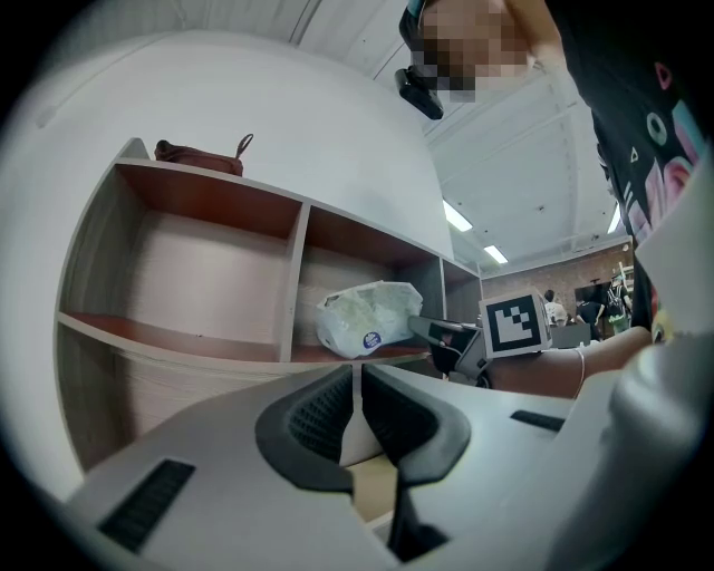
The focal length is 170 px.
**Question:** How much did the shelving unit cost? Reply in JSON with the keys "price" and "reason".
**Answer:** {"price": null, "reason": "The photo doesn't show what the shelving unit cost."}

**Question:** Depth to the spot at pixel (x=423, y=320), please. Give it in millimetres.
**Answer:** 249 mm

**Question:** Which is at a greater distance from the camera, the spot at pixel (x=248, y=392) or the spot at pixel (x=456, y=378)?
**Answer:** the spot at pixel (x=456, y=378)

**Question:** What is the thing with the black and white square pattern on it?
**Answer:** It is a white block with a printed square marker, attached to a gripper.

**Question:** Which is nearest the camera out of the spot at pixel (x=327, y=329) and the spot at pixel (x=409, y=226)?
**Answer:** the spot at pixel (x=327, y=329)

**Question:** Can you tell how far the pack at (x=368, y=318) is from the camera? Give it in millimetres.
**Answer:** 257 mm

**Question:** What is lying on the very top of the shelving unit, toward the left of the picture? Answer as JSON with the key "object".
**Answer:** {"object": "a reddish-brown pouch with a wrist strap"}

